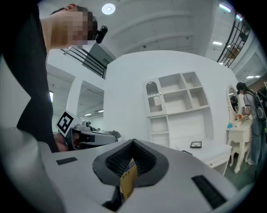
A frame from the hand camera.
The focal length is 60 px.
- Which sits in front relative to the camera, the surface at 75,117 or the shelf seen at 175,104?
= surface at 75,117
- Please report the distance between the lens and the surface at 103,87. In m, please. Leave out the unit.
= 1.985
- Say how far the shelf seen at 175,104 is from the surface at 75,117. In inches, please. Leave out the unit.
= 50.7
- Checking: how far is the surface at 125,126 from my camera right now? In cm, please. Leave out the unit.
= 138.7
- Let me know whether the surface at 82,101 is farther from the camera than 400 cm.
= No
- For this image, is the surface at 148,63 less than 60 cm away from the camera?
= No
